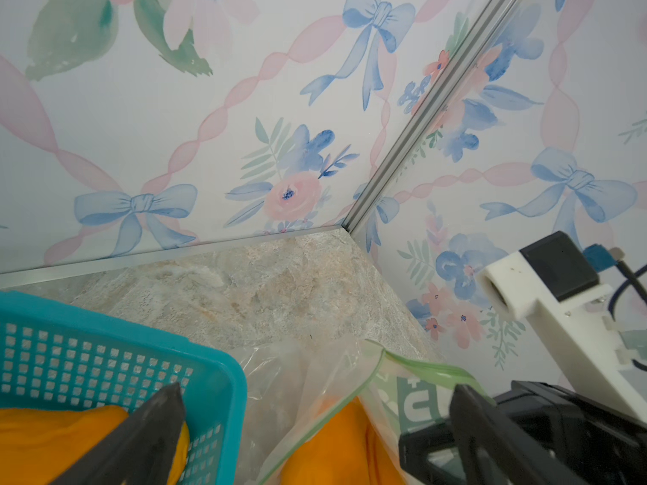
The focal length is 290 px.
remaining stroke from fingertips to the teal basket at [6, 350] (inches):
4
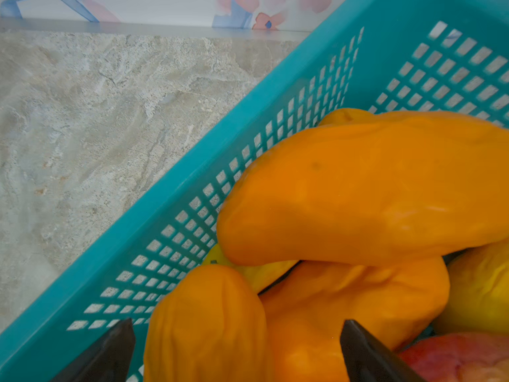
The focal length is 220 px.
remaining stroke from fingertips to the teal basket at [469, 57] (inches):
5
